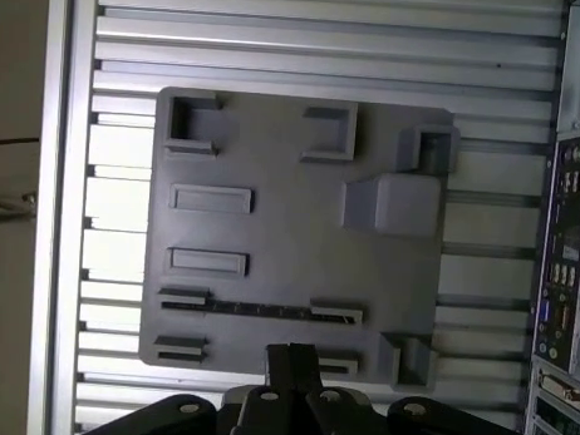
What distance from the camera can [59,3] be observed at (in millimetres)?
356

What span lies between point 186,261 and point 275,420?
0.836 feet

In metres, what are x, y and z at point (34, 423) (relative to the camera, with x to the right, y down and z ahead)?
(-0.197, 0.159, 0.362)

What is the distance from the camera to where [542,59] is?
0.38 metres

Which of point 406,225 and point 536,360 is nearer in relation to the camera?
point 406,225

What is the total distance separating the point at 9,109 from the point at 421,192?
113.0cm

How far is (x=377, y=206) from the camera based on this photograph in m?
0.23

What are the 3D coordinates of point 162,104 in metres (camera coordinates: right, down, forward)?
(-0.093, -0.083, 0.358)

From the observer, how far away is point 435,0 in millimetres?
374

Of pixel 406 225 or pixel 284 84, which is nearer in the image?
pixel 406 225

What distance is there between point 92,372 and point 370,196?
26.1cm

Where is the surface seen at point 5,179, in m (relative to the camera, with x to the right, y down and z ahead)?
(-0.656, -0.088, 1.094)

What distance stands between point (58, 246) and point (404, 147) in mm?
266

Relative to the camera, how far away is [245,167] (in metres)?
0.36

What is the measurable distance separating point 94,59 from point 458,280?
1.048 ft

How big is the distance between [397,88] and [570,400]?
0.789 feet

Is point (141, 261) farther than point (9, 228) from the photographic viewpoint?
No

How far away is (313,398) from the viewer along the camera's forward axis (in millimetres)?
122

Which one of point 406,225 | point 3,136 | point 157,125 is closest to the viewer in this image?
point 406,225

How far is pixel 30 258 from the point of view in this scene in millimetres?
1095

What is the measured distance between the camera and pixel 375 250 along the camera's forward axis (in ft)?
1.22

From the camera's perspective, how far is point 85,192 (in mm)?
365

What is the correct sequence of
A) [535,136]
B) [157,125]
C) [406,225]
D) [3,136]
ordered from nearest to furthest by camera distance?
[406,225] → [157,125] → [535,136] → [3,136]
